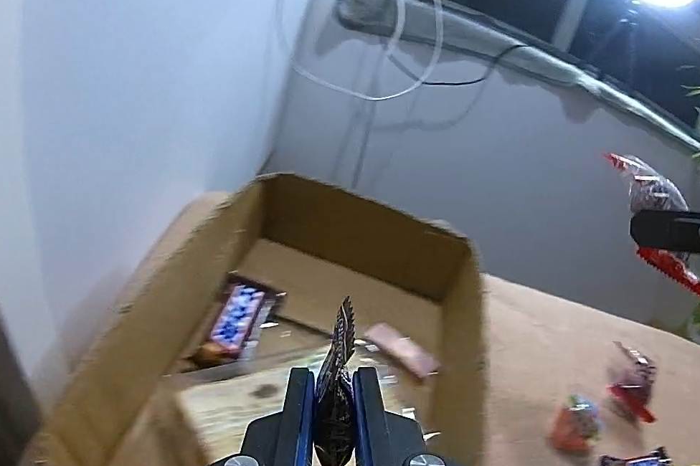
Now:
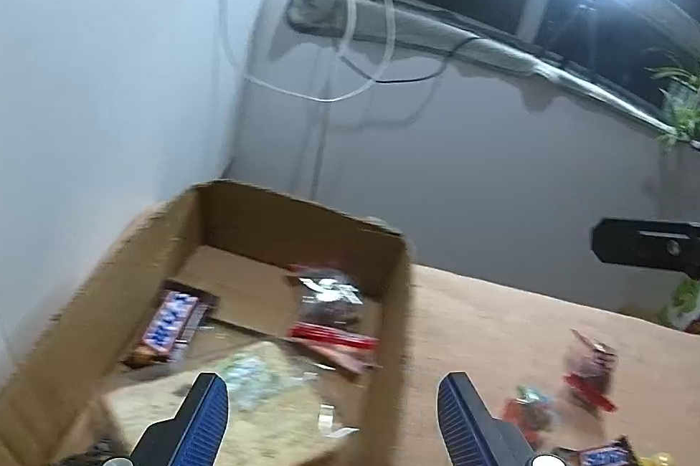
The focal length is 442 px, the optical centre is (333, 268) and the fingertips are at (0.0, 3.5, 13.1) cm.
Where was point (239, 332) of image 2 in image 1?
[305, 331]
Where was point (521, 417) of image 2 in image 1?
[573, 425]
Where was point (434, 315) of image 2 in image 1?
[493, 322]
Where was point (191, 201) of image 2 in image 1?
[256, 193]
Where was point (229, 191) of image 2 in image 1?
[294, 184]
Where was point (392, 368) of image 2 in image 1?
[467, 373]
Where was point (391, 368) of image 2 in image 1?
[466, 373]
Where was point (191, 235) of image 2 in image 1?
[253, 228]
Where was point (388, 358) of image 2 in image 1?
[458, 363]
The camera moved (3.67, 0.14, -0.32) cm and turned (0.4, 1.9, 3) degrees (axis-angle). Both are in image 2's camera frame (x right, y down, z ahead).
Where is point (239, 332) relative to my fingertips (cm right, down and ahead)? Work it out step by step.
In image 1: (305, 331)
Lens distortion: small
Corrected for the turn = (305, 331) rotated by (-0.4, -1.9, -3) degrees = (294, 336)
Disparity in x = 294 - 239 = 55 px
Pixels from centre = 294 - 333 = -39 px
Depth = (focal length * move right - pixels from centre * move ahead) / disparity = (442 * 3.67 - (-39) * (-0.32)) / 55 = (1622.14 - 12.48) / 55 = 1609.66 / 55 = 29.3 cm
Right of the camera: about -6.4 cm
Down from the camera: about 4.4 cm
From the fingertips = (right, down, depth) - fingertips = (-6.4, 4.4, 29.3) - (0.0, 3.5, 13.1) = (-6.4, 0.9, 16.2) cm
Between the fingers? no
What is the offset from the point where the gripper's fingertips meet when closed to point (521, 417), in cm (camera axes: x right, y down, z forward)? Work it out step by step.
In image 1: (573, 425)
Lens distortion: too large to triangulate
Depth: about 26.8 cm
Right of the camera: about 12.7 cm
Down from the camera: about 10.2 cm
From the fingertips = (right, down, depth) - fingertips = (12.7, 10.2, 26.8) - (0.0, 3.5, 13.1) = (12.7, 6.7, 13.7) cm
Between the fingers? no
